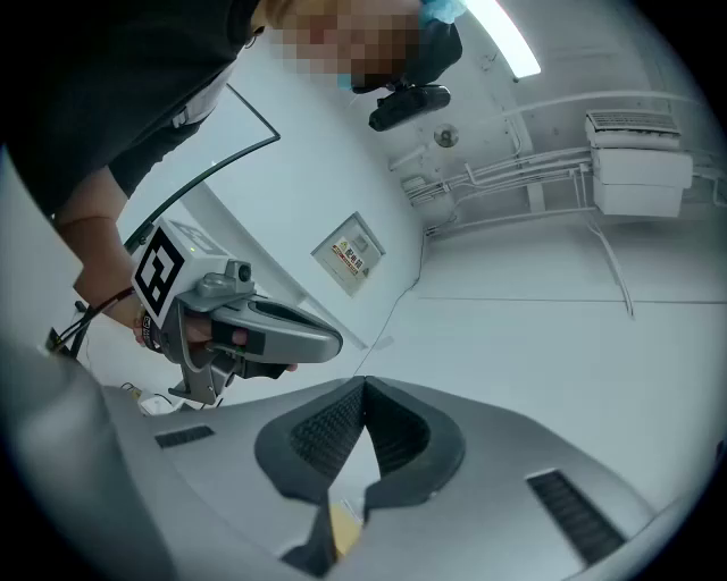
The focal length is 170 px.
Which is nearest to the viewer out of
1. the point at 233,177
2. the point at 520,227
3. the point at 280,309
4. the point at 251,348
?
the point at 251,348

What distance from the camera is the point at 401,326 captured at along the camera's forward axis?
4.993 ft

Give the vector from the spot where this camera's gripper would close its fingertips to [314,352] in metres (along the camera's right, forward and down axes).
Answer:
(-0.037, 0.032, 0.000)

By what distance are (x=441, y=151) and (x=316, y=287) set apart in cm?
173.5

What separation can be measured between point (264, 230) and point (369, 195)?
0.985 metres

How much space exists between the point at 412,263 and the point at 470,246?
674mm

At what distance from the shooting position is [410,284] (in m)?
1.788

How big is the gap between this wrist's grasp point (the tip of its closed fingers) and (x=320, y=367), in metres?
1.272

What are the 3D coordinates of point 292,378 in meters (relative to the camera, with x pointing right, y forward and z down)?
(-0.512, 1.076, 0.617)

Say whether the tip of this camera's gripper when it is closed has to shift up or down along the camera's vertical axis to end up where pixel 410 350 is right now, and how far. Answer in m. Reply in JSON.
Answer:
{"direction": "down", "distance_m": 0.419}

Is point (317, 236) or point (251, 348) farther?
point (317, 236)

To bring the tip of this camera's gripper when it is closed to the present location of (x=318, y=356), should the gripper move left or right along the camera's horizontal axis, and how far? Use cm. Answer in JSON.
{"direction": "left", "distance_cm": 3.4}

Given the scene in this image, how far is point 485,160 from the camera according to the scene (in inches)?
48.14

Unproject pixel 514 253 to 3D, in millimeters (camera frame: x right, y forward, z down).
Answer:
(1349, 1259, -337)

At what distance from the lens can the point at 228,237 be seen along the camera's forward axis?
2.888ft

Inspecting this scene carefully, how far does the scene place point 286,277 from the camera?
1068mm

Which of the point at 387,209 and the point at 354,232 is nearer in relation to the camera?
the point at 354,232

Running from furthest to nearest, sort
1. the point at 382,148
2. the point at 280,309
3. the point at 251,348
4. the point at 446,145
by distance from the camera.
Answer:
the point at 382,148
the point at 446,145
the point at 280,309
the point at 251,348

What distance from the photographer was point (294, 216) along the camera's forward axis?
1.033 metres

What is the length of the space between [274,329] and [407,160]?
2016mm

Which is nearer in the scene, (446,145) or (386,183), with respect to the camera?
(446,145)

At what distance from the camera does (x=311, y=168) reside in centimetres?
109.0

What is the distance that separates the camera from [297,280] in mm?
1050

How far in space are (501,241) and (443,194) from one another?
776mm

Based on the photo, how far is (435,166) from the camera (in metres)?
1.457

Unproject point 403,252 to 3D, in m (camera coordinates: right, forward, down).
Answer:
(0.397, 1.734, -0.396)

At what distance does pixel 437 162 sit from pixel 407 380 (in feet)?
6.610
